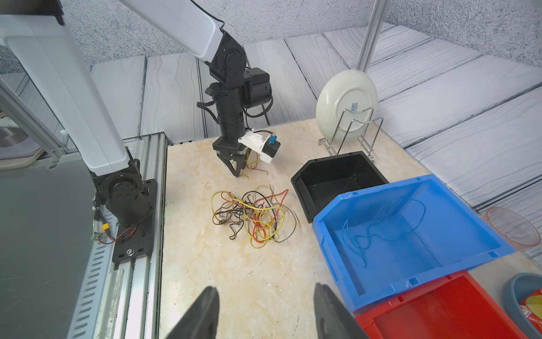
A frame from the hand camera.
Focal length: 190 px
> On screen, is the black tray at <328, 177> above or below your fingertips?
In the camera image, the black tray at <328, 177> is above the fingertips.
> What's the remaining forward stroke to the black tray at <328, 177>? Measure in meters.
Approximately 0.369 meters.
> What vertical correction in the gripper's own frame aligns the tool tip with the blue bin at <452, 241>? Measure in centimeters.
The gripper's vertical error to the blue bin at <452, 241>, expressed in its own frame, is 15.2 centimeters down.
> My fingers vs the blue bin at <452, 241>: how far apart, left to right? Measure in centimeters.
32.6 centimeters to the right, more or less.
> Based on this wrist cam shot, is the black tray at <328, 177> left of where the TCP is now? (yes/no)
no
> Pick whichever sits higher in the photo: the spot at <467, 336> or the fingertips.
In the photo, the fingertips appear higher than the spot at <467, 336>.
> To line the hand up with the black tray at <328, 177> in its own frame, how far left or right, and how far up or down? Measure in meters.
Go 0.150 meters to the right and 0.119 meters down.
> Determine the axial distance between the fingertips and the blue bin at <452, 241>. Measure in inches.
Something like 7.7 inches.
